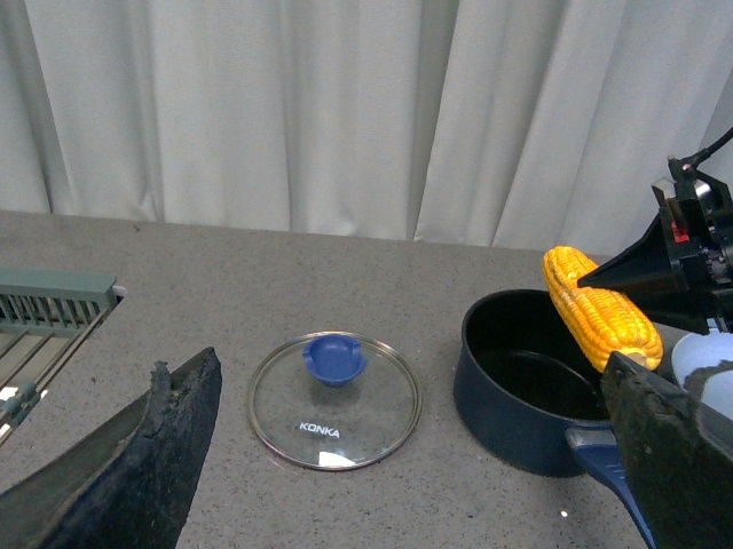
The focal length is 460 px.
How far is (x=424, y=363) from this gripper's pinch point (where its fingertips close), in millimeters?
411

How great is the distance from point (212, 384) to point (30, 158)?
794 millimetres

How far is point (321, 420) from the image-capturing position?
427 mm

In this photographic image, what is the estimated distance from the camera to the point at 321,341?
1.448 ft

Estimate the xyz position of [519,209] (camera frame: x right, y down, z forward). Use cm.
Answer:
(23.2, -10.9, 69.0)

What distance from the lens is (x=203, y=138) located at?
2.153 feet

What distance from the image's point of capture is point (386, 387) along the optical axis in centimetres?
46.8

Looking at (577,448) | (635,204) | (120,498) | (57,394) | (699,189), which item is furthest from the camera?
(635,204)

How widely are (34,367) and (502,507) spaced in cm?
53.2

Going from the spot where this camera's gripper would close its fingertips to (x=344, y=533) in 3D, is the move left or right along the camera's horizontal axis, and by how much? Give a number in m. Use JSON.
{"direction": "left", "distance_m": 0.027}

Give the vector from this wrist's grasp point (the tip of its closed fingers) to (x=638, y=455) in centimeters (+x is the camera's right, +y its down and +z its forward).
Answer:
(4.2, 1.5, -1.5)

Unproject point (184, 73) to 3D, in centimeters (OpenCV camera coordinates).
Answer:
(-24.2, -27.9, 60.7)

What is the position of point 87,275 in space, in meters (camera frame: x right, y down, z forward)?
(-0.367, -0.009, 0.598)

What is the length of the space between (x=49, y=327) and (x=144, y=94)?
344 millimetres

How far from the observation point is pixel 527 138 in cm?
61.7

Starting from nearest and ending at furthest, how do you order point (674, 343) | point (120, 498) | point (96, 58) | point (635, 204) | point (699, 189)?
1. point (120, 498)
2. point (699, 189)
3. point (674, 343)
4. point (96, 58)
5. point (635, 204)

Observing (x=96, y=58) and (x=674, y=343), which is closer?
(x=674, y=343)

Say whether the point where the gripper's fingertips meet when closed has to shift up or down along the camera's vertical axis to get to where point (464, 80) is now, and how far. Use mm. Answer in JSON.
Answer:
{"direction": "up", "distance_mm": 276}

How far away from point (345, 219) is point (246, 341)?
0.283 meters

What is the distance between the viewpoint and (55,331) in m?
0.599

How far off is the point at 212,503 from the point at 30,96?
63.9cm

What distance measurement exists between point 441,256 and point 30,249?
59.7 centimetres

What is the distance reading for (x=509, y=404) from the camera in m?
0.363

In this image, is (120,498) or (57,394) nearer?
(120,498)

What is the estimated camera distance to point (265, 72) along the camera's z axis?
0.598 m

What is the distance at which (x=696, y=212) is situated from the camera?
10.62 inches
